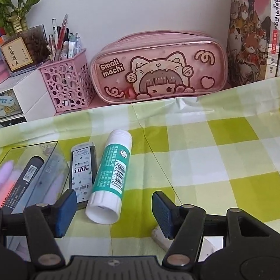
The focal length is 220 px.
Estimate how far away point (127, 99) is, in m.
0.359
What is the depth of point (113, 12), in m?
0.352
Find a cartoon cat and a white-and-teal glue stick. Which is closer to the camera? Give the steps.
Cartoon cat: pixel (159, 70), depth ≈ 31.9 cm
White-and-teal glue stick: pixel (112, 178), depth ≈ 19.3 cm
Comparison: 19.3 < 31.9
Answer: white-and-teal glue stick
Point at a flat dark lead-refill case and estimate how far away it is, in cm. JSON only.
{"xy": [82, 170], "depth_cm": 24.5}
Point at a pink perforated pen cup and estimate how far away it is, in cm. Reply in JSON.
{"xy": [66, 86], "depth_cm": 38.6}
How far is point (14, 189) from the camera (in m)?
0.198
